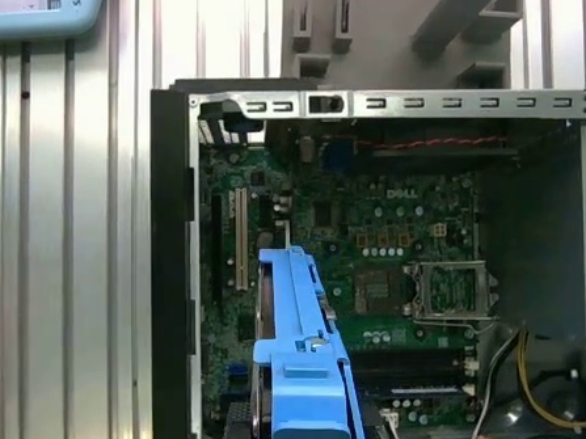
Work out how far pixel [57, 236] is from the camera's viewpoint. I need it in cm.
45.5 cm.
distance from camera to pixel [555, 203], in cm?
35.1 cm.
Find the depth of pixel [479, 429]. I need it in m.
0.446 m.
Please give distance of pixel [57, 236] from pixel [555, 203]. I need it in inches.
15.7 in.
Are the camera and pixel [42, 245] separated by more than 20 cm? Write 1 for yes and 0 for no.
1
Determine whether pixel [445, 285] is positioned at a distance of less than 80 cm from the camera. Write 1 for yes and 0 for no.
1
